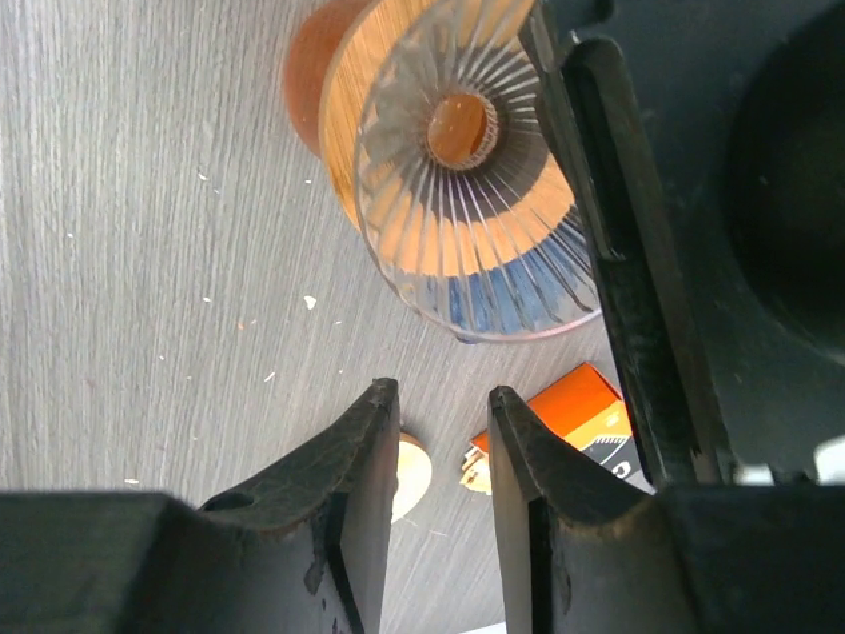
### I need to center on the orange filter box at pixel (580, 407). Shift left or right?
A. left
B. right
B

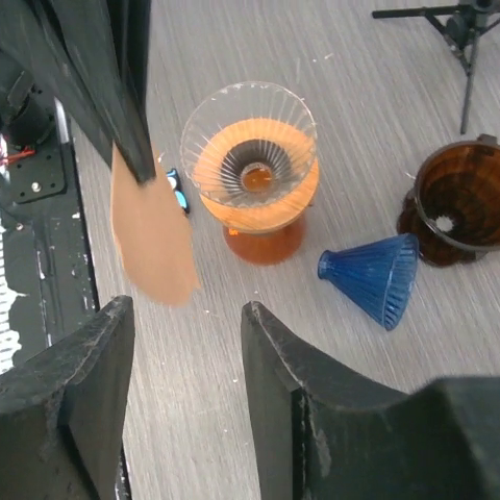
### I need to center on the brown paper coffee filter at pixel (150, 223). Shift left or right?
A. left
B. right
A

